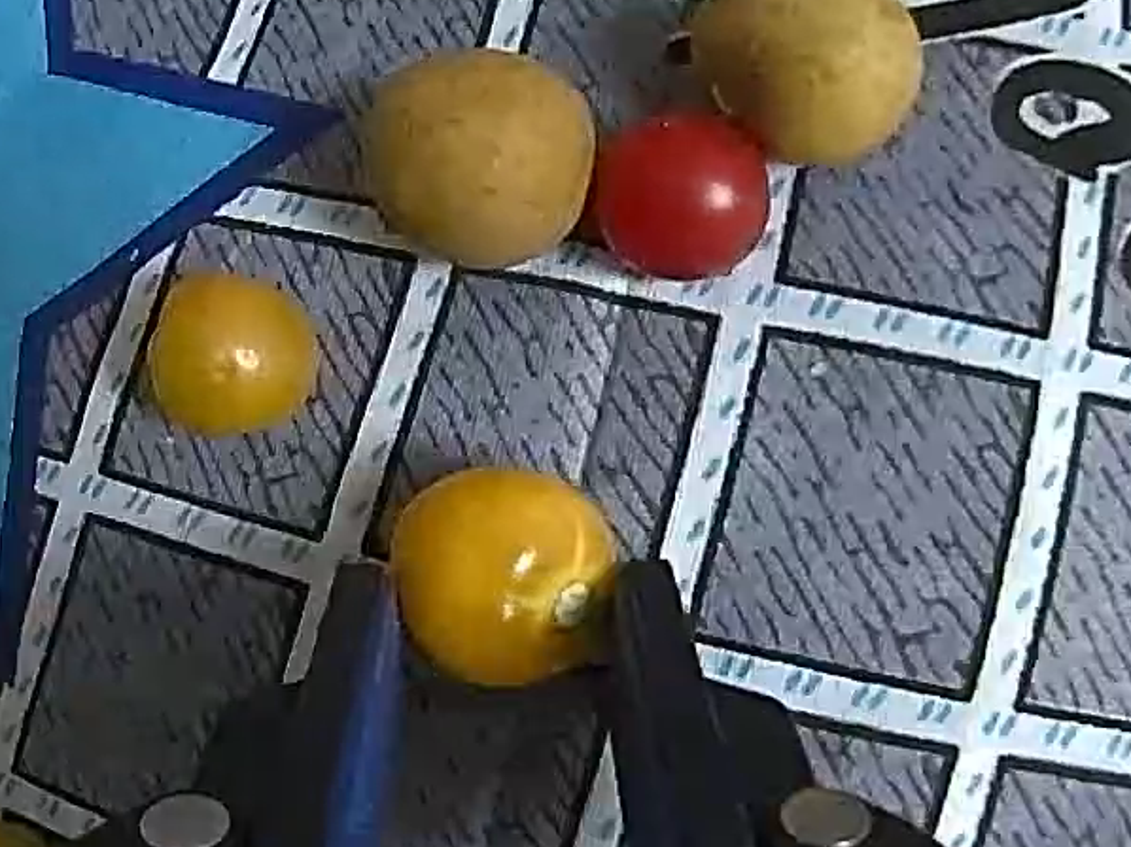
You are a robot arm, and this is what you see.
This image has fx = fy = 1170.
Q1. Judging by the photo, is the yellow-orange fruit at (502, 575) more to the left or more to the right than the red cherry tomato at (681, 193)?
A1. Left

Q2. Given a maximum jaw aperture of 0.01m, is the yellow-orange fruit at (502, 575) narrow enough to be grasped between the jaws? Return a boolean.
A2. False

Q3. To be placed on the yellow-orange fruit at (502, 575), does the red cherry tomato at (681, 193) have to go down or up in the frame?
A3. Down

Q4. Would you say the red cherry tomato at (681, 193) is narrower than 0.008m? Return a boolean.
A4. False

